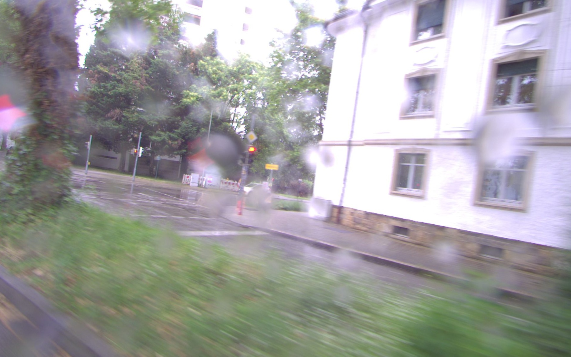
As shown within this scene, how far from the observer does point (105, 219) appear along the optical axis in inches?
253

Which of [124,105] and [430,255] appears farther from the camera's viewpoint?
[124,105]

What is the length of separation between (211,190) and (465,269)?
27955 millimetres

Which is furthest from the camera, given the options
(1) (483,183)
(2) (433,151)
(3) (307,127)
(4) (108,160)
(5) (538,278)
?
(4) (108,160)

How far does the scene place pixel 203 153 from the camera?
3872cm

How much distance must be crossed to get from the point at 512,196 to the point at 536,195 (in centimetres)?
93

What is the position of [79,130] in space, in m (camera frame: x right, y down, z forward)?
(-4.15, -0.92, 6.42)

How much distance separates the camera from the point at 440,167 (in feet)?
37.2

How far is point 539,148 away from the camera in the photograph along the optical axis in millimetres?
9194

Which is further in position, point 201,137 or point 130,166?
point 130,166

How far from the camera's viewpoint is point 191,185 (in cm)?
3359

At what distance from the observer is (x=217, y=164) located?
41.9 metres

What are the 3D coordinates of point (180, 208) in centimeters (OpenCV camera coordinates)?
(-452, 126, 1359)

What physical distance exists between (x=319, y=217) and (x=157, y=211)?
7.39 meters

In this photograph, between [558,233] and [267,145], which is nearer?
[558,233]

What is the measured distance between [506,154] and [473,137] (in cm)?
115

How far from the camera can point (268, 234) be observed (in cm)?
1065

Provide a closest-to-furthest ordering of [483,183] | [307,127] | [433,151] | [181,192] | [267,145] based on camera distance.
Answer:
[483,183] < [433,151] < [307,127] < [181,192] < [267,145]

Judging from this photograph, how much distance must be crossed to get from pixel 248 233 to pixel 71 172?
505 centimetres

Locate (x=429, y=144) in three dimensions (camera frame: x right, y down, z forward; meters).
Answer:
(5.42, -1.22, 11.70)

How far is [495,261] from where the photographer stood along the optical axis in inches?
378

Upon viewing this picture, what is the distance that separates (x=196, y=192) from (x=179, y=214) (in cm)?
2272

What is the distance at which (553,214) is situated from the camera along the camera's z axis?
8.80 metres
